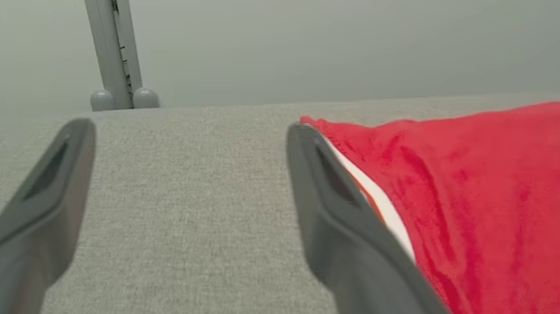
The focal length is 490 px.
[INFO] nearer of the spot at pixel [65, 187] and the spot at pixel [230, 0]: the spot at pixel [65, 187]
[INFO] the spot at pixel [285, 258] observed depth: 27.4 cm
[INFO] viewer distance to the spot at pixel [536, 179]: 30.3 cm
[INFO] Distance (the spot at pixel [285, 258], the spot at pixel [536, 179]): 15.0 cm
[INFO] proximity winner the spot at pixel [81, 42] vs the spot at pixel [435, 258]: the spot at pixel [435, 258]
